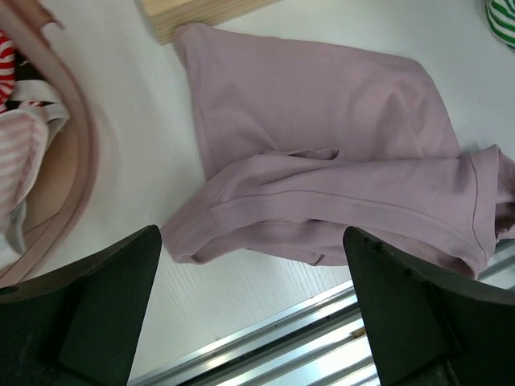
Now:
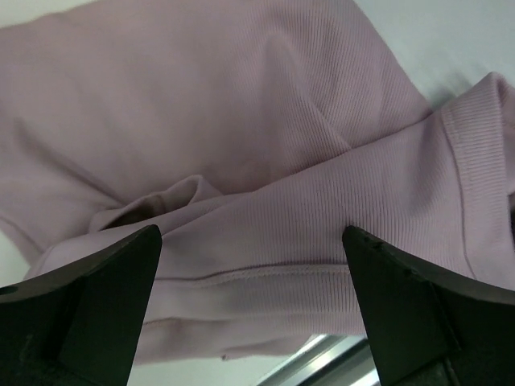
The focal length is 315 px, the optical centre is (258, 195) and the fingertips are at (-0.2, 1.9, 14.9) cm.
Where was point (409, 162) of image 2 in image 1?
[453, 172]
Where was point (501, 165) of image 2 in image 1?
[495, 187]
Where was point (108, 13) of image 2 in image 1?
[310, 49]
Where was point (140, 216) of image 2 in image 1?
[301, 156]
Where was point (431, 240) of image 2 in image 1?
[459, 210]
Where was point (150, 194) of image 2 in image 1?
[308, 149]
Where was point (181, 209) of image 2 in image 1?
[325, 160]
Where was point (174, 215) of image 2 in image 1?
[321, 161]
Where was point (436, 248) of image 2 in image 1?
[460, 215]
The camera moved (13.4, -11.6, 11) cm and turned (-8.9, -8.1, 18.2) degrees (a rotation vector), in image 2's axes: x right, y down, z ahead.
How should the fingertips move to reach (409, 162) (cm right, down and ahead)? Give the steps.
Match in image 1: (453, 172)
Lens distortion: small
With the camera's turn undone = (453, 172) rotated by (8.9, 8.1, -18.2) degrees = (502, 40)
Parallax in y = 40 − 162 = -122 px
Pixels from centre = 40 − 195 = -155 px
Depth = (focal length × move down − pixels from centre × move ahead) / parallax = (315 × (-11.6) − (-155) × 11) / (-122) = (-3654 − (-1705)) / (-122) = -1949 / (-122) = 16.0 cm
Right of the camera = (x − centre x) × depth / focal length = (409 − 258) × 16.0 / 315 = 7.7 cm
Down from the camera = (y − centre y) × depth / focal length = (162 − 195) × 16.0 / 315 = -1.7 cm
From the fingertips = (right, down, depth) − fingertips = (7.7, -1.7, 16.0) − (-0.2, 1.9, 14.9) = (7.9, -3.6, 1.1) cm
If I closed now, would that point be between the fingertips? no
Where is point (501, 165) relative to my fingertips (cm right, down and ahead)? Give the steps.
Match in image 1: (495, 187)
Lens distortion: small
With the camera's turn undone = (495, 187) rotated by (8.9, 8.1, -18.2) degrees = (558, 39)
Parallax in y = 39 − 165 = -126 px
Pixels from centre = 39 − 195 = -156 px
Depth = (focal length × move down − pixels from centre × move ahead) / parallax = (315 × (-11.6) − (-156) × 11) / (-126) = (-3654 − (-1716)) / (-126) = -1938 / (-126) = 15.4 cm
Right of the camera ≈ 12.1 cm
Down from the camera ≈ -1.5 cm
From the fingertips = (right, down, depth) − fingertips = (12.1, -1.5, 15.4) − (-0.2, 1.9, 14.9) = (12.3, -3.4, 0.5) cm
If I closed now, would that point be between the fingertips? no
